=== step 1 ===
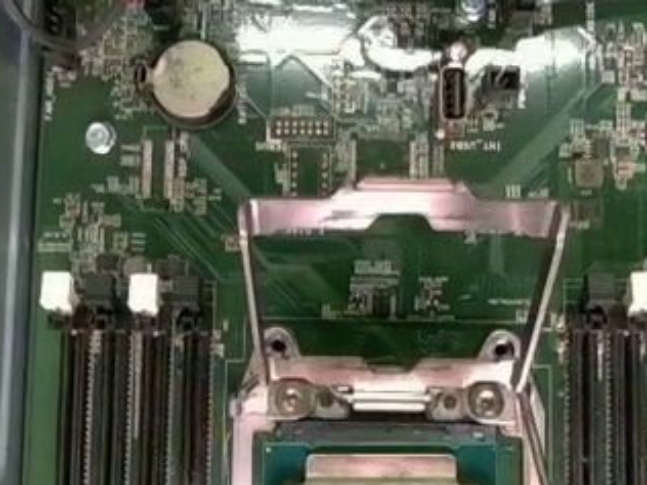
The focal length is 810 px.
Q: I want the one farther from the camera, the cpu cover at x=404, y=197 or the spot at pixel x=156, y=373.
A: The spot at pixel x=156, y=373
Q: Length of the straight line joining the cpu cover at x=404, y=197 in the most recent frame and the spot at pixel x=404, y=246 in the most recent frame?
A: Around 5.6 cm
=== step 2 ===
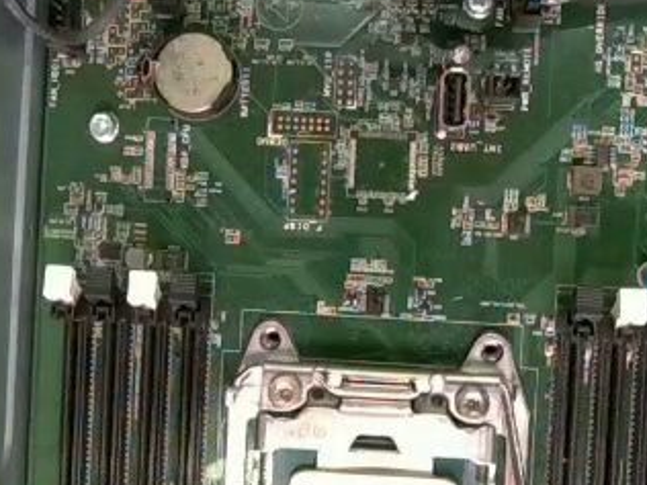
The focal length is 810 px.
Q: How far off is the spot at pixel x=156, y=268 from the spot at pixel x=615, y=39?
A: Around 12.9 cm
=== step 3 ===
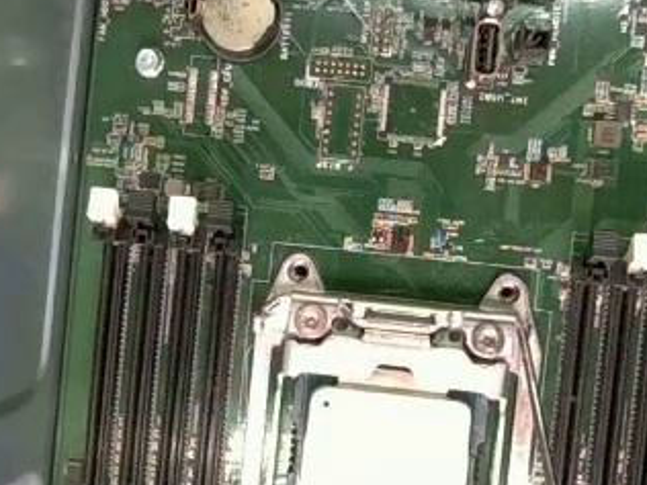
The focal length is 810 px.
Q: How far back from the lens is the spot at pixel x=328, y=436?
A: Around 20.9 cm
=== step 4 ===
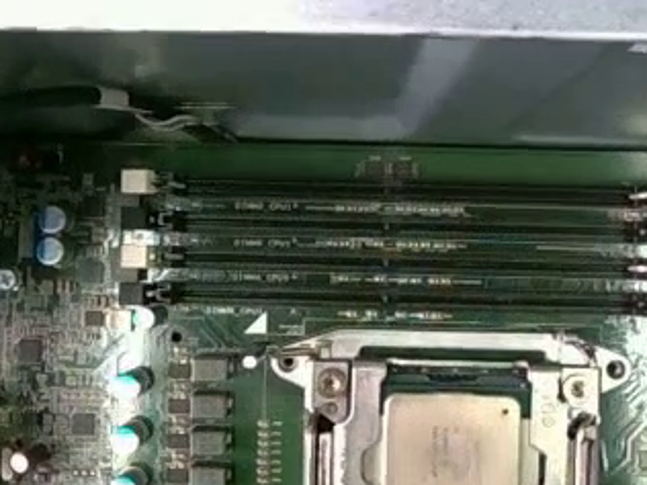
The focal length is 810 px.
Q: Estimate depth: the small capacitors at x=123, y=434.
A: Around 22.5 cm
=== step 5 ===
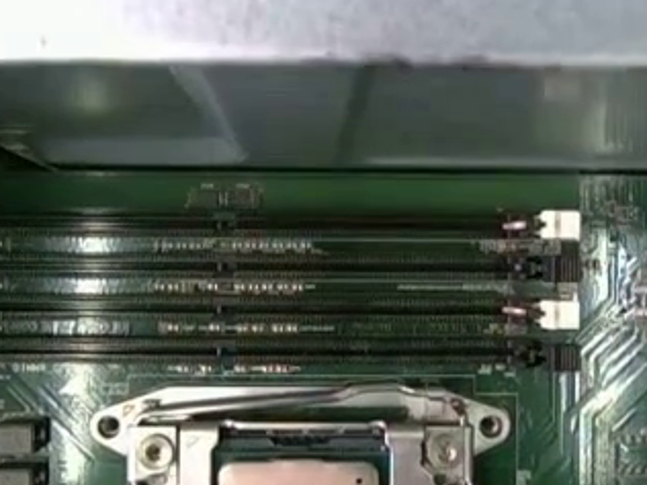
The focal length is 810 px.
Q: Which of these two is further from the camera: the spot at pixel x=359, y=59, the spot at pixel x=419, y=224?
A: The spot at pixel x=419, y=224
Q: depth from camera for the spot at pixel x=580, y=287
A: Around 20.2 cm
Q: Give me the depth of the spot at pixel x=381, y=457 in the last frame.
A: Around 19.4 cm
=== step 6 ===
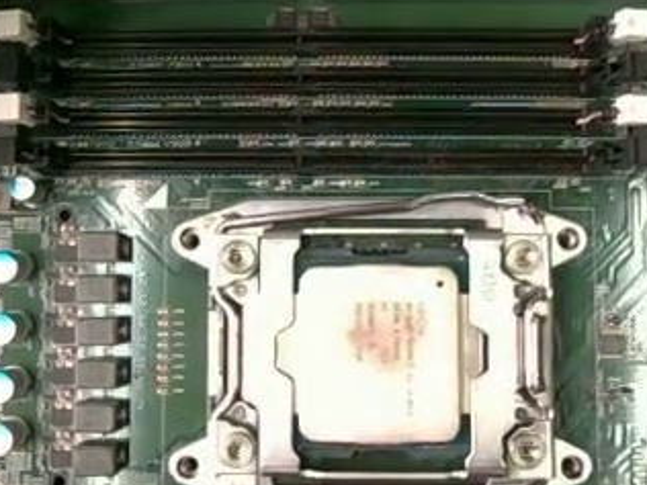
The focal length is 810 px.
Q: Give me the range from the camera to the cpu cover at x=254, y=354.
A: Around 19.4 cm
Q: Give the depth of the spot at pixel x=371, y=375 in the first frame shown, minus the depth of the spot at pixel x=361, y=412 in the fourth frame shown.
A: -3.2 cm
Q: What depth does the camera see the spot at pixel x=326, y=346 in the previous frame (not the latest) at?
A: Around 19.8 cm
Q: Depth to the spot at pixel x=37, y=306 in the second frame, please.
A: Around 21.0 cm
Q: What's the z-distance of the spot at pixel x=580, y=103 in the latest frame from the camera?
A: Around 20.1 cm
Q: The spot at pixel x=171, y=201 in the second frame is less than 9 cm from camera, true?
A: No
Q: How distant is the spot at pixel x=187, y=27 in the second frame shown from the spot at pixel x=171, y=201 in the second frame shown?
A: Around 4.5 cm
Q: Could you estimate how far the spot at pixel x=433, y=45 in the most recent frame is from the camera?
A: Around 20.1 cm
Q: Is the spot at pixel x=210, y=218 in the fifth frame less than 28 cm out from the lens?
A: Yes
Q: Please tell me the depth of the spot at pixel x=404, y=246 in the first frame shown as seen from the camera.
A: Around 20.2 cm
